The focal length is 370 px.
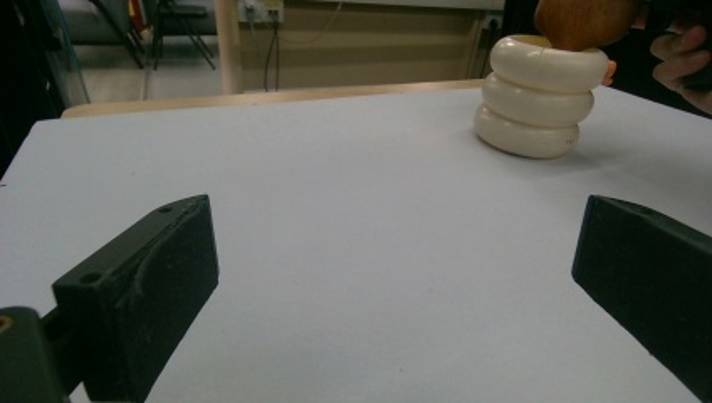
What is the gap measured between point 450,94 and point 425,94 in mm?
39

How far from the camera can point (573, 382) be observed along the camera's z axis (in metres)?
0.163

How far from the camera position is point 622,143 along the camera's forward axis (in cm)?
41.7

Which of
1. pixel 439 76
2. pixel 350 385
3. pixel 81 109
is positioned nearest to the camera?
pixel 350 385

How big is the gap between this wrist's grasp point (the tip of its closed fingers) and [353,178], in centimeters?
18.7

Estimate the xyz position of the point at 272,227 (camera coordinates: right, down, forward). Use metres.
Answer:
(-0.054, 0.017, 0.237)

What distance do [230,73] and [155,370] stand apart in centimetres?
176.6

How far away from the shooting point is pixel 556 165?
35.1 cm

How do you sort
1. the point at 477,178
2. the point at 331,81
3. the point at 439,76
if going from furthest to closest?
the point at 439,76, the point at 331,81, the point at 477,178

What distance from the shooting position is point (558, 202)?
0.963 feet

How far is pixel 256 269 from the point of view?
20.5 centimetres

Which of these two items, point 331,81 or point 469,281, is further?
point 331,81

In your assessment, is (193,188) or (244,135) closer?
(193,188)

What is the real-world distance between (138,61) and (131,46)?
0.120 metres

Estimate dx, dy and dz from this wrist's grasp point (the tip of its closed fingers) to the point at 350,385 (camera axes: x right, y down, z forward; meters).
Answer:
(-0.012, 0.076, 0.042)

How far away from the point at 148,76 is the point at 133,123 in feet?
9.276

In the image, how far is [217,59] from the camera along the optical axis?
307.1cm

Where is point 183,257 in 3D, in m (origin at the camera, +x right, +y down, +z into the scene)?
(-0.037, 0.012, 0.077)

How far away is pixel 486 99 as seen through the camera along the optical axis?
1.197ft

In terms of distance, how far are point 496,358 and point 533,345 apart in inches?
0.91

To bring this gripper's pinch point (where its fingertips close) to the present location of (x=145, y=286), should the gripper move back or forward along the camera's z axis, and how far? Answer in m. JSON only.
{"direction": "back", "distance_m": 0.047}

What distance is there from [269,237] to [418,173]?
145 millimetres

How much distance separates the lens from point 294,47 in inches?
59.85

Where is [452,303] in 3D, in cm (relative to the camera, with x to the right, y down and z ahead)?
(5.2, 5.5, 19.6)

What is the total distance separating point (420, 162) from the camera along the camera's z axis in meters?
0.334

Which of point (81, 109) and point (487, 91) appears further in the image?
point (81, 109)

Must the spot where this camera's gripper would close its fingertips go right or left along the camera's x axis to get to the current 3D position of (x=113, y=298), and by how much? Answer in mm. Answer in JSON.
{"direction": "left", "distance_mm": 48}
